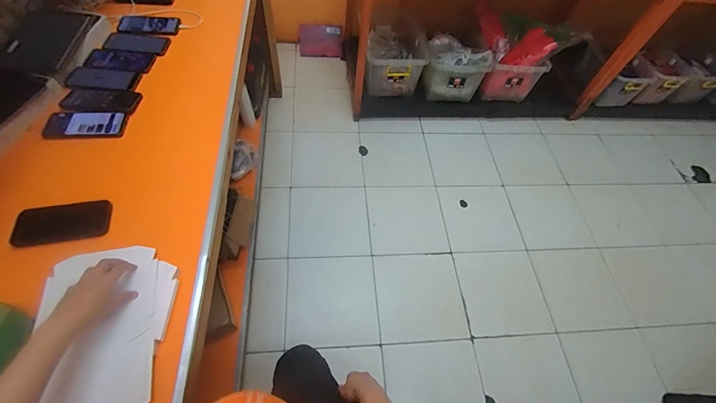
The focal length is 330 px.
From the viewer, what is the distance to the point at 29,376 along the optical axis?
41.8 centimetres

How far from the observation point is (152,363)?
21.51 inches

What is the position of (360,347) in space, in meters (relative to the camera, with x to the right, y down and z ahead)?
(0.011, 0.634, 1.448)

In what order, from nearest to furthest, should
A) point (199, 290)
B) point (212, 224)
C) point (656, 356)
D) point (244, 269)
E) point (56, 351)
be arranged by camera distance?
point (56, 351), point (199, 290), point (212, 224), point (244, 269), point (656, 356)

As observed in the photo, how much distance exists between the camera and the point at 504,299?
1.593 m

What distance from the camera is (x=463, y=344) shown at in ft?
4.868

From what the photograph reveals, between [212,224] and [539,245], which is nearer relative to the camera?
[212,224]

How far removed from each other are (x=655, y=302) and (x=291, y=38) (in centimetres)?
275.5

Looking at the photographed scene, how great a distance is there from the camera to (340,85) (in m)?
2.288

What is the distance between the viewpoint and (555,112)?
2.298 m

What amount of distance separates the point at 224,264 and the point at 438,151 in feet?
4.582

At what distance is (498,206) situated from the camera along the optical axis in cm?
187.5

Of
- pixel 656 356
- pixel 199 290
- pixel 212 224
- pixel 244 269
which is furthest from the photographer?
pixel 656 356

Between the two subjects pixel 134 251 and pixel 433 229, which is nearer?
pixel 134 251

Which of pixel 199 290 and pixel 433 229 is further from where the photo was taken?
pixel 433 229

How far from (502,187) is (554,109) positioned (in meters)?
0.833

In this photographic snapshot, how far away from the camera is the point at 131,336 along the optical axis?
559 millimetres

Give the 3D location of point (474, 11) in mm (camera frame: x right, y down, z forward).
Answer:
(807, -1323, 2309)

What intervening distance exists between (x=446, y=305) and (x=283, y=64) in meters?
1.952

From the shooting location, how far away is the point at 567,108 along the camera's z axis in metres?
2.324

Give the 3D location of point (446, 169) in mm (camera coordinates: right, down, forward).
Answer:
(534, -193, 1996)

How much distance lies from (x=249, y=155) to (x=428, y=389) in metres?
1.319

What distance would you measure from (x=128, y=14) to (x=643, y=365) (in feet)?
8.364
